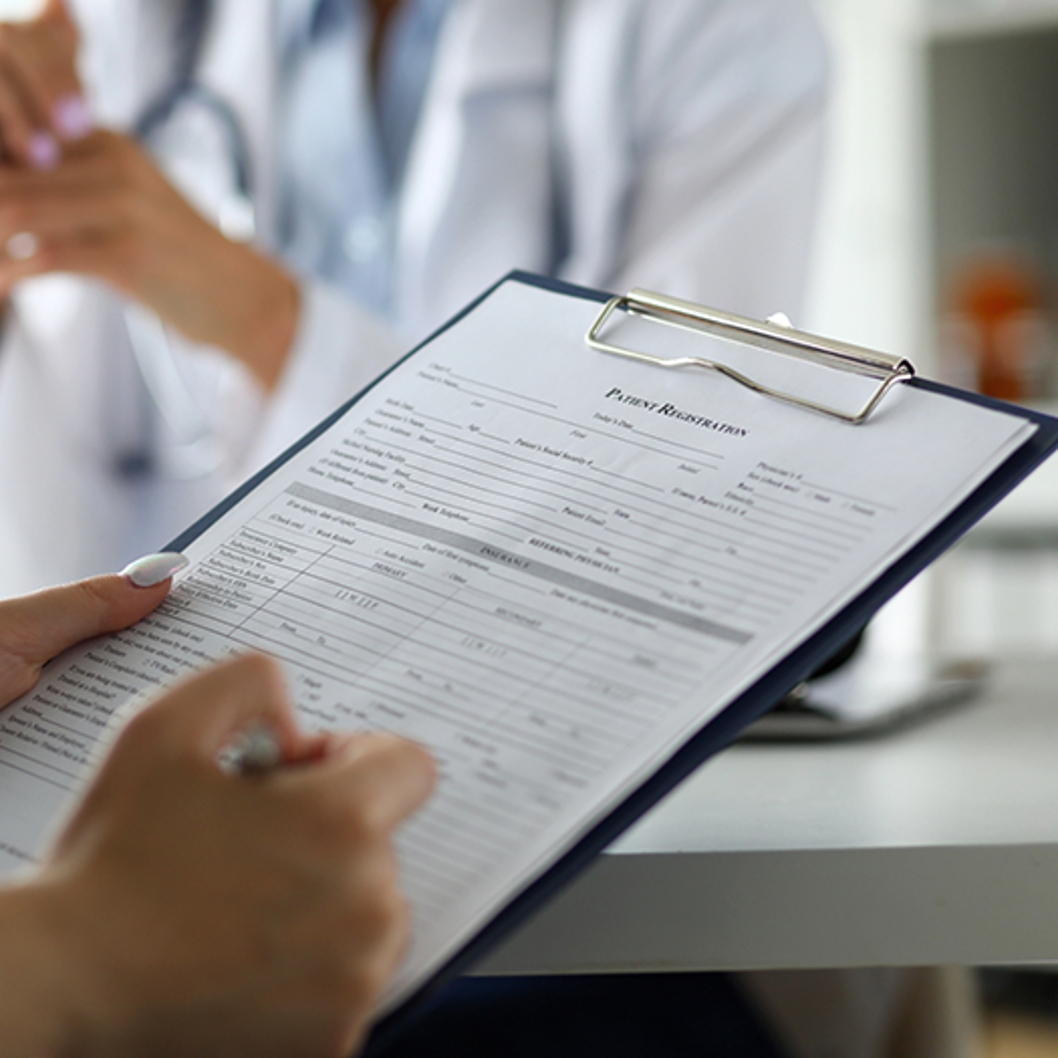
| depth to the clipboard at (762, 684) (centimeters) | 54.8 |
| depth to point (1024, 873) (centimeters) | 59.6 |
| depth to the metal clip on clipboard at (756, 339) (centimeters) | 64.5 |
